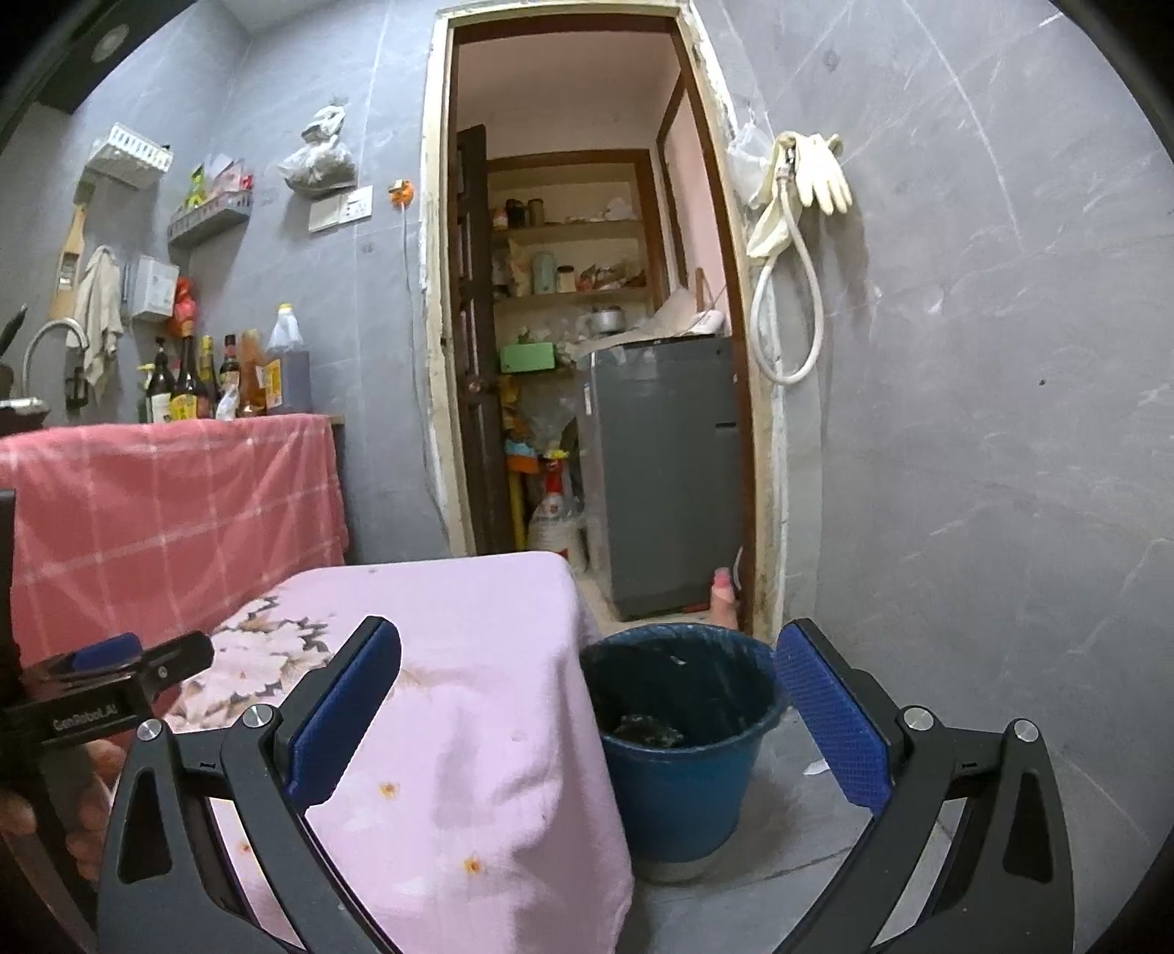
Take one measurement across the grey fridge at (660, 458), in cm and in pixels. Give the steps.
True size ≈ 83.8 cm
Opposite edges: (652, 341), (672, 610)
Apparent size = √((672 - 652)² + (610 - 341)²) = 270 px
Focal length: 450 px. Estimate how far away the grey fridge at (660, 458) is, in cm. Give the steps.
Depth = focal length × true size / apparent size = 450 × 83.8 / 270 = 139.7 cm
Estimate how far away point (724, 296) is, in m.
1.469
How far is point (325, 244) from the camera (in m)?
0.808
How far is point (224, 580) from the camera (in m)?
0.454
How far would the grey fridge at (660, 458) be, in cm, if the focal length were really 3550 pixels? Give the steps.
Depth = focal length × true size / apparent size = 3550 × 83.8 / 270 = 1101.8 cm
